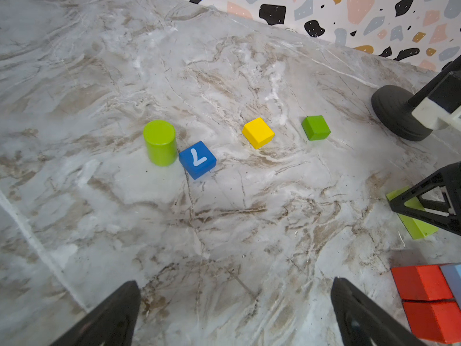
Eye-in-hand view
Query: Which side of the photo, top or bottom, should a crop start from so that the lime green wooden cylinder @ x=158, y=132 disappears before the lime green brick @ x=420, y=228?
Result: top
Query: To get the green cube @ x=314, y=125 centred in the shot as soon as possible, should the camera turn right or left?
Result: right
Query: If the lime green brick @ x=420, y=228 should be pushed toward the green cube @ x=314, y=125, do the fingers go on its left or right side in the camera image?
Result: right
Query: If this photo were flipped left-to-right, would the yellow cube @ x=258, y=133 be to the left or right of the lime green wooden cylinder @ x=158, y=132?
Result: left
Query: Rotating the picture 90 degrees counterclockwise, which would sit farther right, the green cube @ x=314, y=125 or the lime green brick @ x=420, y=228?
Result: the lime green brick
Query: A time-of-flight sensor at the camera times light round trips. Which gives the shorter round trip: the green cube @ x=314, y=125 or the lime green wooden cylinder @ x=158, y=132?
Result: the lime green wooden cylinder
